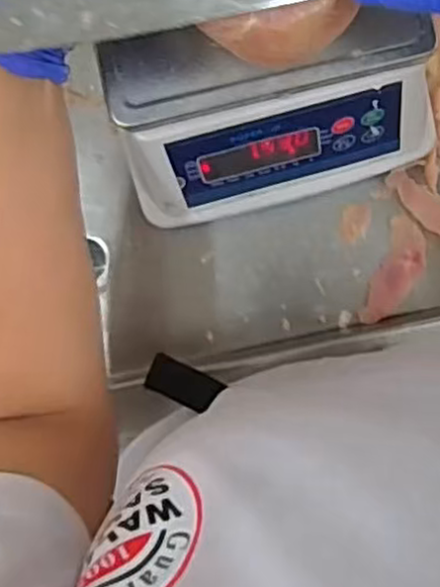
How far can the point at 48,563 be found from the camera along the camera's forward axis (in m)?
0.31

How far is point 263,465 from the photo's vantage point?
0.929ft

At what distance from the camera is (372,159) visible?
0.51 m

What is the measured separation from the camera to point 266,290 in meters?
0.56

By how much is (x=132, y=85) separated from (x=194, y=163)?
0.08m

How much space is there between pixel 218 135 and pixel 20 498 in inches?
9.35

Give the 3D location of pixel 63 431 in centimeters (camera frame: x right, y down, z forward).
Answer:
(-7.8, 6.5, 39.4)

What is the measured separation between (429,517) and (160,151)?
293 mm

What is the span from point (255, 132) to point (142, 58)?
0.09m

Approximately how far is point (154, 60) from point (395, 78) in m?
0.16

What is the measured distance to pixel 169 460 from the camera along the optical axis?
1.003ft

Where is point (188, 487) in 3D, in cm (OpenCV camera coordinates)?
(-1.0, 6.9, 28.7)

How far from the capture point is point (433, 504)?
251 millimetres

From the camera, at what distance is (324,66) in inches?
16.08

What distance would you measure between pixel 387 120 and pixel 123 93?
7.30 inches

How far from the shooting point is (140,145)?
459 millimetres

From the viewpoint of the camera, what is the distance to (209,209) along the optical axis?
1.723ft

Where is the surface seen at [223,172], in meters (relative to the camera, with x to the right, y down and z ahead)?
(0.003, -0.087, 0.492)
